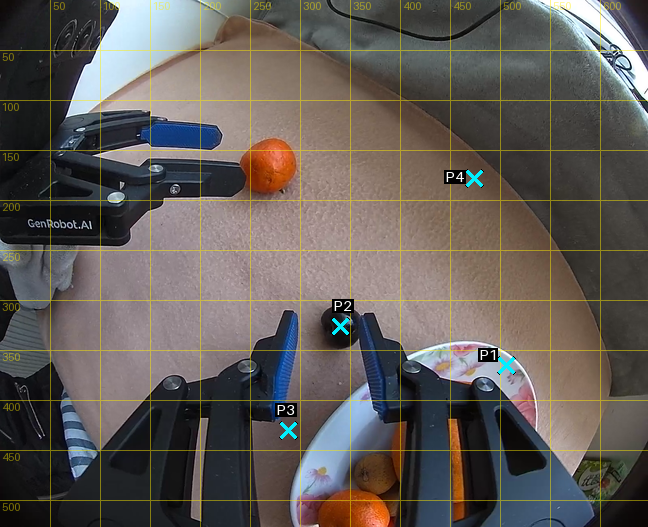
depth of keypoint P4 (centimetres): 20
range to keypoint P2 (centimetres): 13
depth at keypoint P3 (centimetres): 12
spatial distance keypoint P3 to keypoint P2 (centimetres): 7
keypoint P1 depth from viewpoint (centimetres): 12
